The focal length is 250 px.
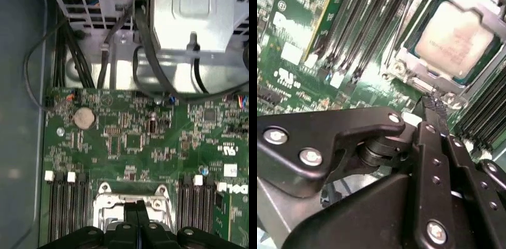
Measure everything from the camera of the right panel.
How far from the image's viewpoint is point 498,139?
20.5cm

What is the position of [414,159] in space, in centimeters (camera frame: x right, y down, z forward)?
(1.3, 1.4, 9.6)

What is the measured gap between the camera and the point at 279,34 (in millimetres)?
182

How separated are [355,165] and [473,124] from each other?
5.00 inches

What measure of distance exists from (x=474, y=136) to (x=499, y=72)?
5.6 cm

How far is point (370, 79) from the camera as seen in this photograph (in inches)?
7.55

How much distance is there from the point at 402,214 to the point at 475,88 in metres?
0.143

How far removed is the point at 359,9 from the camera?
16.4cm

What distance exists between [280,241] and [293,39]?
0.498 ft

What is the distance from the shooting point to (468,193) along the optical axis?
0.088 meters

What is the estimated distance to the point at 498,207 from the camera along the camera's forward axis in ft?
0.264

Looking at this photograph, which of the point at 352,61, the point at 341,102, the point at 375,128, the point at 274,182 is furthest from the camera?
the point at 341,102

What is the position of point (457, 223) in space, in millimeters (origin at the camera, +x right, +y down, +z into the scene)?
(24, 32, 77)

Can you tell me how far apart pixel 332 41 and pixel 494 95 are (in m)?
0.128

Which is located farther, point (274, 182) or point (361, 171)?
point (361, 171)

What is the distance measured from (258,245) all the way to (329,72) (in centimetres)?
12.9

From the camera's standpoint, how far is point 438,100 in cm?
17.2

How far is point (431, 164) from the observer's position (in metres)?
0.089

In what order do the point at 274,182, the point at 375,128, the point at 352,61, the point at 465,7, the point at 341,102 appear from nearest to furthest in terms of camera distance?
the point at 274,182, the point at 375,128, the point at 465,7, the point at 352,61, the point at 341,102

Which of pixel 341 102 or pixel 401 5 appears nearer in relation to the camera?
pixel 401 5

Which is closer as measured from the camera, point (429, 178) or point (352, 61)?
point (429, 178)

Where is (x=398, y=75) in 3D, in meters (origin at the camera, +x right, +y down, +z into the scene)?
(0.013, -0.036, 0.182)

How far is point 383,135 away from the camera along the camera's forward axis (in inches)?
4.26
